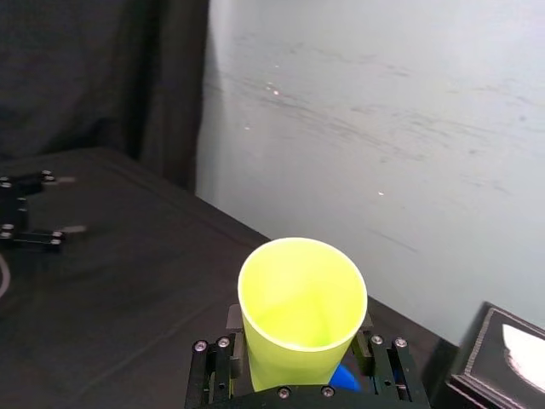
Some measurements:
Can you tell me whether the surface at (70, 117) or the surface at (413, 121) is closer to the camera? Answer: the surface at (413, 121)
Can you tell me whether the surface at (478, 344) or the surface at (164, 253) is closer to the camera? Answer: the surface at (478, 344)
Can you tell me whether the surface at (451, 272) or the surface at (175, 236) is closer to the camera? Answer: the surface at (175, 236)
